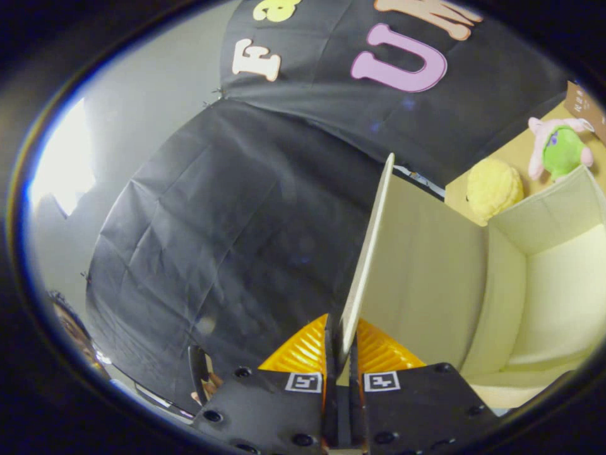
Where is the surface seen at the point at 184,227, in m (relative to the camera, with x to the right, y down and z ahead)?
(-0.428, -0.006, 0.657)

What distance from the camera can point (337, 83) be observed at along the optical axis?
0.66 meters

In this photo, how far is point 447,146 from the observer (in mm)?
634

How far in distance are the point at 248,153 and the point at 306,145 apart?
0.816ft

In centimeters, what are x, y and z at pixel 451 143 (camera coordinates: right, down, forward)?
(57.0, -40.7, 61.1)

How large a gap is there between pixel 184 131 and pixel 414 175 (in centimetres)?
120.3

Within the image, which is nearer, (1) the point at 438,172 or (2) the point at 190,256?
(2) the point at 190,256

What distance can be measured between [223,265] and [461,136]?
40.01 inches

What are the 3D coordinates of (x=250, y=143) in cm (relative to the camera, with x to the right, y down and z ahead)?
(-24.3, -41.4, 81.4)

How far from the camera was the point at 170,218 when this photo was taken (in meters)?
0.66

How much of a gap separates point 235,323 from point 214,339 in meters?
0.11

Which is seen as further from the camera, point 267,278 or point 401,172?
point 401,172

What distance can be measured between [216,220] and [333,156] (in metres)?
0.55

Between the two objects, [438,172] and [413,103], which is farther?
[438,172]

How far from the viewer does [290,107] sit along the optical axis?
86.9cm

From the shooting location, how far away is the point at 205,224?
666 mm

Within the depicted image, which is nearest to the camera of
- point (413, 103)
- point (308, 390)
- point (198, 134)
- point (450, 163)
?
point (308, 390)

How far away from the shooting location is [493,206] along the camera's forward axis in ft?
1.04

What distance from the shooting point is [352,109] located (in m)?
0.73

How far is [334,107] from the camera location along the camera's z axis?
0.77 meters

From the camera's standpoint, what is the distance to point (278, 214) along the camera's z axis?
0.70 metres

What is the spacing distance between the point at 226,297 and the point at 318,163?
65.4 centimetres

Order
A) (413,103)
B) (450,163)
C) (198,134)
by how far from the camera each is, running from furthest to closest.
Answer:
1. (198,134)
2. (450,163)
3. (413,103)
